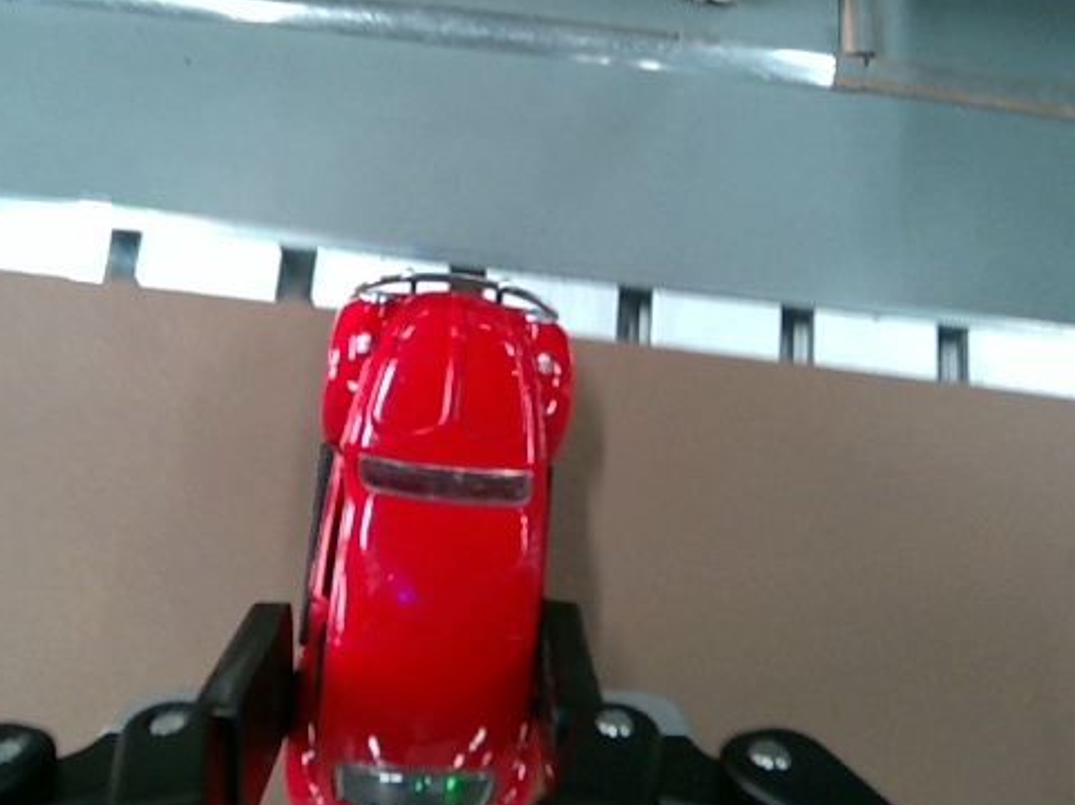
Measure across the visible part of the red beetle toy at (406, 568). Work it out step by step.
True span ≈ 3.8 cm
Edge pixels: (309, 560), (541, 580)
Span in pixels = √((541 - 309)² + (580 - 560)²) = 233 px
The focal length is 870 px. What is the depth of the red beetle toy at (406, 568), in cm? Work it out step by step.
Depth = focal length × true span / span in pixels = 870 × 3.8 / 233 = 14.2 cm
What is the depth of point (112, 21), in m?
0.995
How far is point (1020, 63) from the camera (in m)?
1.078
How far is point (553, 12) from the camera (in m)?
1.038
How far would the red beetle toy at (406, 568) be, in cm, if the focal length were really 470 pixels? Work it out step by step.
Depth = focal length × true span / span in pixels = 470 × 3.8 / 233 = 7.7 cm
